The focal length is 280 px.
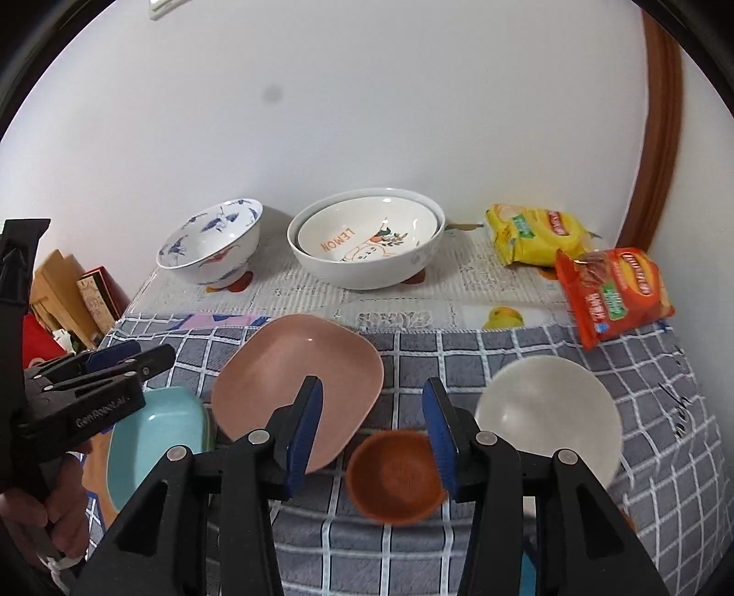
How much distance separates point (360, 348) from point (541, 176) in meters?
0.407

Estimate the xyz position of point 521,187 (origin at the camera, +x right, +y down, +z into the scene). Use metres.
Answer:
(0.247, -0.207, 0.389)

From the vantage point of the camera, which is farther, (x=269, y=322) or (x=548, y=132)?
(x=548, y=132)

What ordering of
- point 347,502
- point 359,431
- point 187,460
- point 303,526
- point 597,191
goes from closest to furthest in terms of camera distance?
point 187,460, point 303,526, point 347,502, point 359,431, point 597,191

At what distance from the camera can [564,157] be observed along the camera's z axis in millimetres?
337

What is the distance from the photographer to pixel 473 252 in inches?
15.03

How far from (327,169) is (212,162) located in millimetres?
205

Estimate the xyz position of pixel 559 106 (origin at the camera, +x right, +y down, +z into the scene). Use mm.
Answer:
(292, -323, 278)

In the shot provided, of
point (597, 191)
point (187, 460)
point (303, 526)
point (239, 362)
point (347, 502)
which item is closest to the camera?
point (187, 460)

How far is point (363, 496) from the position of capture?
0.548 ft

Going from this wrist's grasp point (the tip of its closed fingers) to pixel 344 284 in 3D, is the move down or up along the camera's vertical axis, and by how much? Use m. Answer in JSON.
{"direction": "up", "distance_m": 0.067}

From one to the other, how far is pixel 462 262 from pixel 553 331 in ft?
0.513

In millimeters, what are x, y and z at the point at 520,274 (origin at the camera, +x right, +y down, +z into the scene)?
(198, -51, 341)

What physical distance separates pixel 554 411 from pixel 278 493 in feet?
0.709

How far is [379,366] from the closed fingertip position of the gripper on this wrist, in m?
0.104

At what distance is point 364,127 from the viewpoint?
345mm

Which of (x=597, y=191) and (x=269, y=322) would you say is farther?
(x=597, y=191)

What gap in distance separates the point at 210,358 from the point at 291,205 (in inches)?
11.02

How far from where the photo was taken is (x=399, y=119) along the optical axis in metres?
0.335

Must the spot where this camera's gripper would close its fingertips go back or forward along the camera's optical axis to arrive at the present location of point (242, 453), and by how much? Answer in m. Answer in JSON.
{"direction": "back", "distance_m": 0.063}

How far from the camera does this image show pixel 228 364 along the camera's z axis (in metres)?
0.244

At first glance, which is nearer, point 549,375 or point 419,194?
point 549,375

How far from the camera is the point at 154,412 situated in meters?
0.223

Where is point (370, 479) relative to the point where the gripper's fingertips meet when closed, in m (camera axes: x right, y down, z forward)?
(-0.002, 0.087, 0.053)

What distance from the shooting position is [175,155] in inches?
13.78

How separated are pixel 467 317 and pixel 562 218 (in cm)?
24.2

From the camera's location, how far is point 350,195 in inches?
15.97
